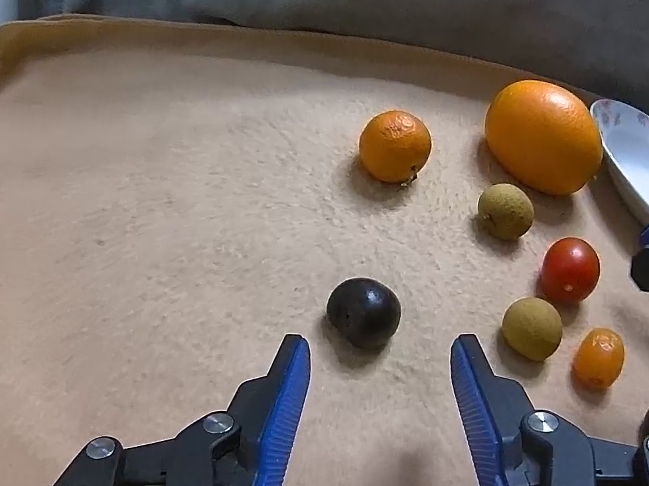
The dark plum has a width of 3 centimeters.
